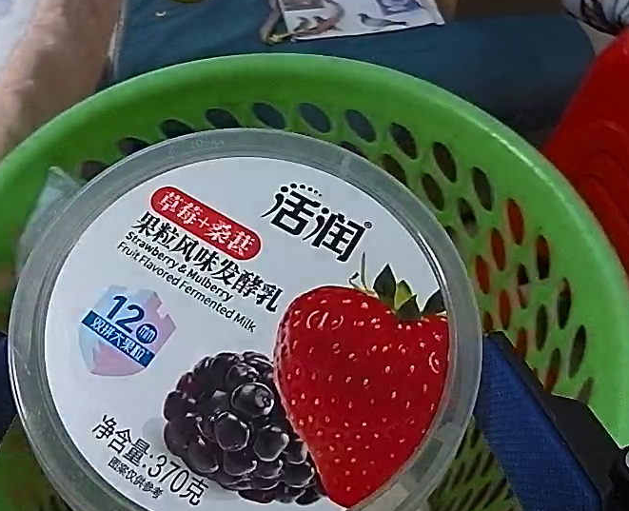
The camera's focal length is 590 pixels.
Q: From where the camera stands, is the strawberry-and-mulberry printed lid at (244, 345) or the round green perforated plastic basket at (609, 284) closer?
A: The strawberry-and-mulberry printed lid
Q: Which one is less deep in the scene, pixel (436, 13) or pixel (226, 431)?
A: Pixel (226, 431)
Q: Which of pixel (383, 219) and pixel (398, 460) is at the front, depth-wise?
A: Pixel (398, 460)
